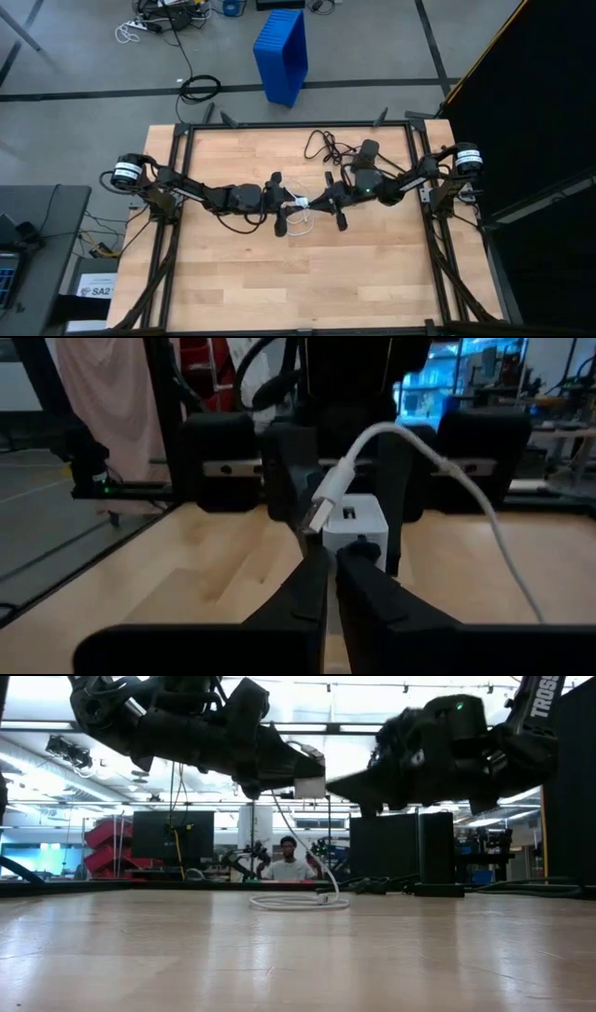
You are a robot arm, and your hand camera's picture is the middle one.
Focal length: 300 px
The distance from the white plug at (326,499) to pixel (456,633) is 80 millimeters.
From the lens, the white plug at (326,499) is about 114 millimeters away.
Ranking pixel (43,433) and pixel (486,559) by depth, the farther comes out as pixel (43,433).
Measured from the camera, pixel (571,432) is 2079 millimeters away.
